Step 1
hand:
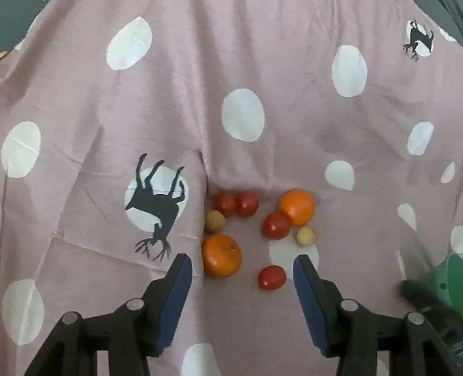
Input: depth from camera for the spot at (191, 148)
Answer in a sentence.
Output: The spot at (191, 148) sits about 25.6 cm away.
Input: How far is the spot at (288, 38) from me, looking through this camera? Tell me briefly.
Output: 24.4 cm from the camera.
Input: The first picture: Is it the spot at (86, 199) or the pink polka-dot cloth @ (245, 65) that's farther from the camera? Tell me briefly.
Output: Looks like the pink polka-dot cloth @ (245, 65).
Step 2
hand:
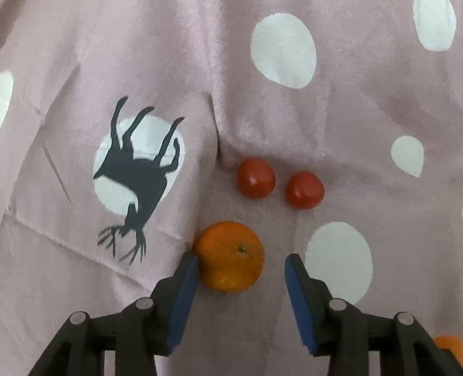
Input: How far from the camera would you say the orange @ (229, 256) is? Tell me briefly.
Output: 11.5 cm.
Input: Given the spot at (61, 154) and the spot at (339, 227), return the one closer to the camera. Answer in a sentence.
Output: It looks like the spot at (61, 154) is nearer.
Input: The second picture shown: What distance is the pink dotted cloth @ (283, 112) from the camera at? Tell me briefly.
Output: Maybe 16.5 cm.
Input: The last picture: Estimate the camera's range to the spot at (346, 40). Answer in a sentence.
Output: Its depth is about 16.5 cm.
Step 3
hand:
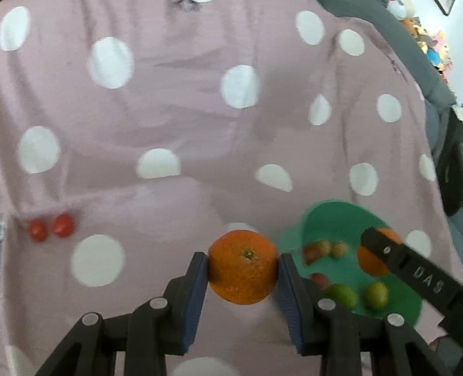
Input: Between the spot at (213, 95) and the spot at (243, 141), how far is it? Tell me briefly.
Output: ~10.2 cm
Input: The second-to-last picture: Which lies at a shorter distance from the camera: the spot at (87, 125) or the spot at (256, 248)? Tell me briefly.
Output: Should be the spot at (256, 248).
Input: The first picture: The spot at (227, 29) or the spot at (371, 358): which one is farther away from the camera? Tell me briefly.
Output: Probably the spot at (227, 29).
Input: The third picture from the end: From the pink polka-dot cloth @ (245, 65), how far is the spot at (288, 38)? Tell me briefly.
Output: Looks like 6.5 cm.
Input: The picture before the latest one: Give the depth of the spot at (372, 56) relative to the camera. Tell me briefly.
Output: About 16.6 cm from the camera.
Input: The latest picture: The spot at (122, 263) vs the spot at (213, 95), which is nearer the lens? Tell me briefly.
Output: Going with the spot at (122, 263).
